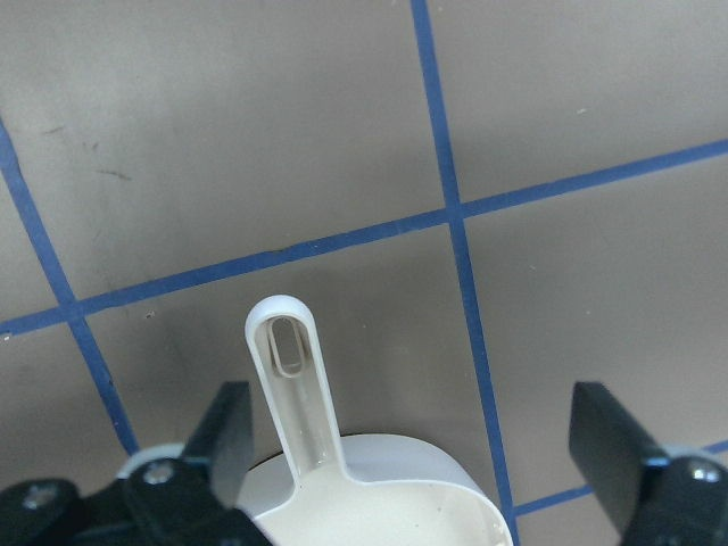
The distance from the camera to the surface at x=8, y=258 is 29.7 cm.
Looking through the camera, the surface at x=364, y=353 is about 34.0 cm away.
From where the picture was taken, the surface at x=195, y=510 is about 8.8 cm away.
